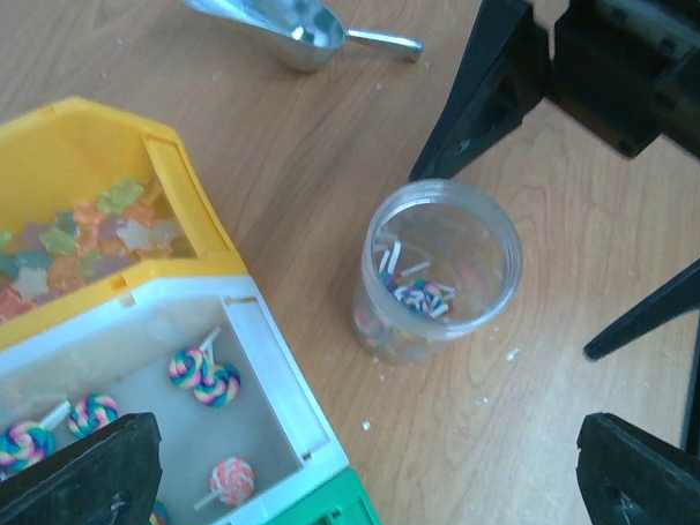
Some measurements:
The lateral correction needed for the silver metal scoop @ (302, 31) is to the left.
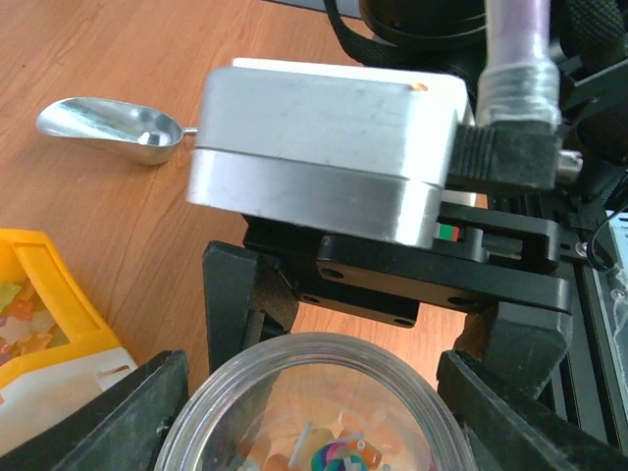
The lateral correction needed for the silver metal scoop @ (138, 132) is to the left.
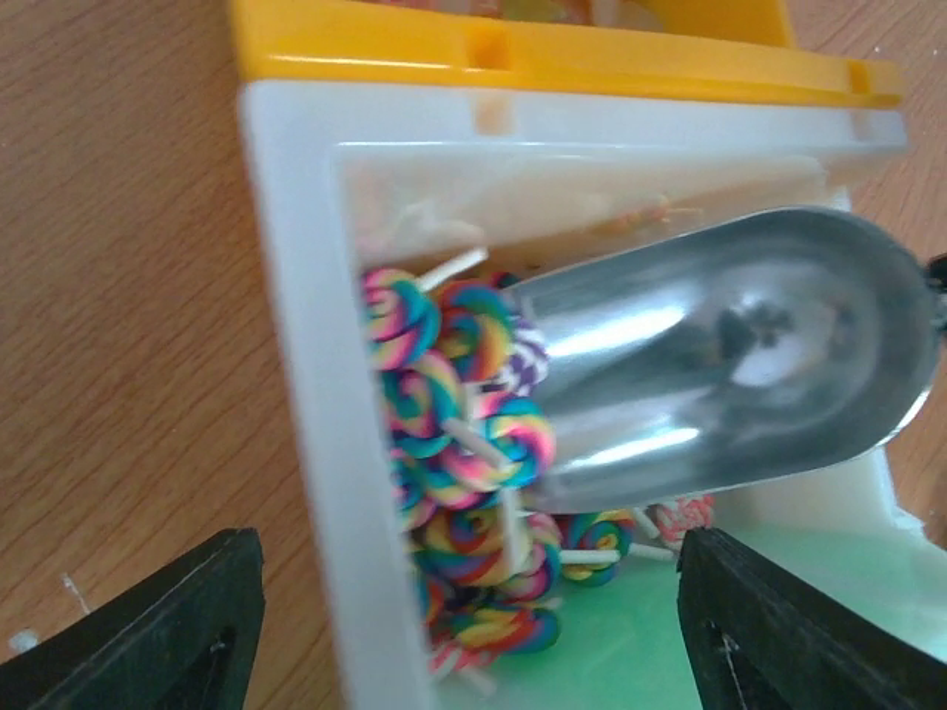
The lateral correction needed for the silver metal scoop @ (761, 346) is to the right.
